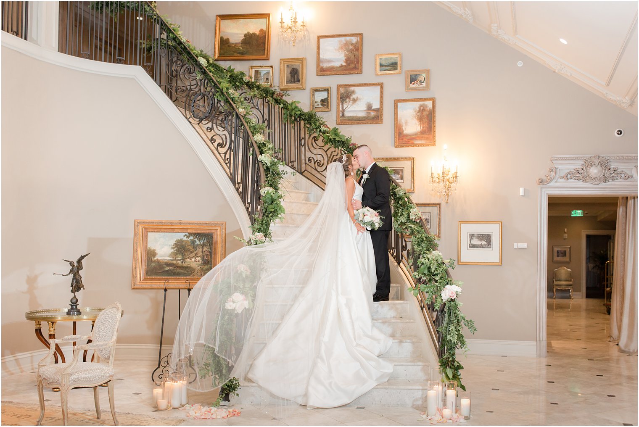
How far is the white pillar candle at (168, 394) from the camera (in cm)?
493.4
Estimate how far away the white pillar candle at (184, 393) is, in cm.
499.6
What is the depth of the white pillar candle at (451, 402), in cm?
471.1
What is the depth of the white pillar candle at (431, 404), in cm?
467.6
